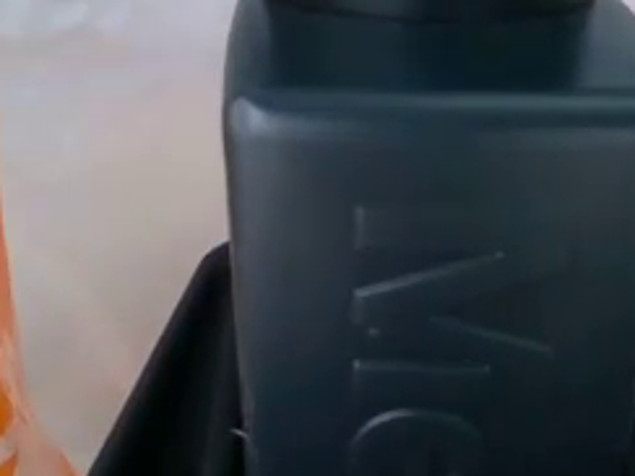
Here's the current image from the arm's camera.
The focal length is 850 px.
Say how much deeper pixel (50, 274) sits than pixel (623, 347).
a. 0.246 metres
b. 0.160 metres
b

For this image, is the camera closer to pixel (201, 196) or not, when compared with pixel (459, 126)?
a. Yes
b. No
b

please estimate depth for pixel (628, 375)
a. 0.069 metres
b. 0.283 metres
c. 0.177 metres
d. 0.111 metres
a

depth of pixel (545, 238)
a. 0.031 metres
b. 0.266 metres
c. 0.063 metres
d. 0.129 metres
c

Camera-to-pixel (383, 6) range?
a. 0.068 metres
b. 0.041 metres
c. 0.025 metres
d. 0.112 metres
a

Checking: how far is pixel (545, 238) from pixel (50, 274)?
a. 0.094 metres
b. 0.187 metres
b

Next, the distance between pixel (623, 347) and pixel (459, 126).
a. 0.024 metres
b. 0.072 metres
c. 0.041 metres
a

